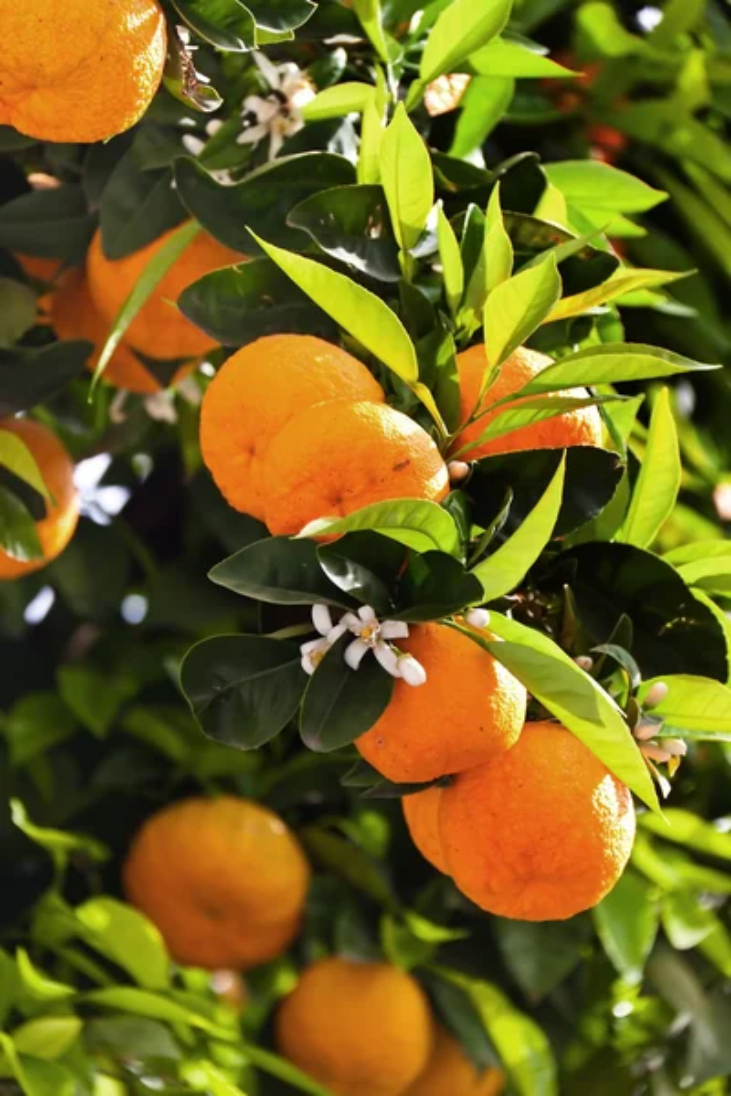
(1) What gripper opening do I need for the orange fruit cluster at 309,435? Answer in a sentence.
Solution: I'd estimate 92mm.
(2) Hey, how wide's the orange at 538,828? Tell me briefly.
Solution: roughly 70mm
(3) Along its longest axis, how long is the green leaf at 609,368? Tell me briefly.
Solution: Somewhere around 75mm.
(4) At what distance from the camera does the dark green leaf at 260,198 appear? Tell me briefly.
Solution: Somewhere near 994mm.
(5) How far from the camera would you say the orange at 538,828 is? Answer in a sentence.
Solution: The camera is 870mm from the orange at 538,828.
